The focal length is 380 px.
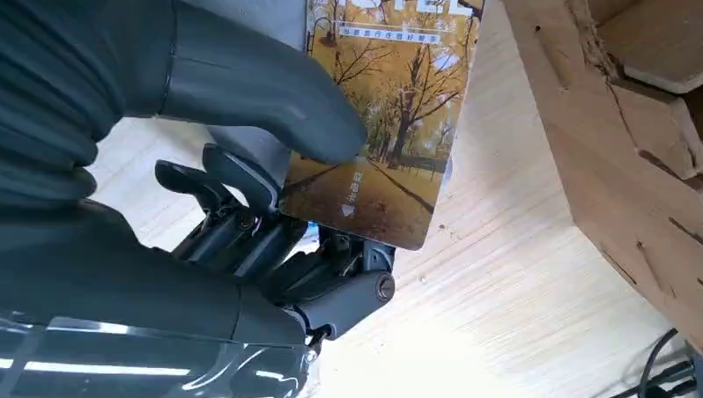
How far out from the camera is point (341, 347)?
271mm

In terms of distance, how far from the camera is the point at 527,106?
0.182 m

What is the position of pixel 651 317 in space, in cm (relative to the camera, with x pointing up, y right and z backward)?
(-9.4, 23.8, -29.4)

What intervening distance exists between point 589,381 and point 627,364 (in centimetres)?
3.6

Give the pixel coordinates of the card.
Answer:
(385, 136)

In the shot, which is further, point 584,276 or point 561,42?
point 584,276

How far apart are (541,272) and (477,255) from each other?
0.169 ft

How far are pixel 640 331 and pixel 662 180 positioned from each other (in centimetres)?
26.1

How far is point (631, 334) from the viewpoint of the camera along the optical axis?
0.304m

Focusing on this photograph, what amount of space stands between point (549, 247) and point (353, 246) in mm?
162

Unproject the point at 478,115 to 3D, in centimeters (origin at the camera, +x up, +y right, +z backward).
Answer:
(4.0, 6.1, -18.3)

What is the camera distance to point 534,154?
19.7 cm

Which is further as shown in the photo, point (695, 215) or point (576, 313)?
point (576, 313)

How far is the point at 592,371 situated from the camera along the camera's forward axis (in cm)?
33.0

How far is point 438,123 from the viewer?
0.119 m

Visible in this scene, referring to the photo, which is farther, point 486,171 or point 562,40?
point 486,171

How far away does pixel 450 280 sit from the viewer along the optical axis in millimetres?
245

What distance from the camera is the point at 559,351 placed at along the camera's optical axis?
1.004 feet
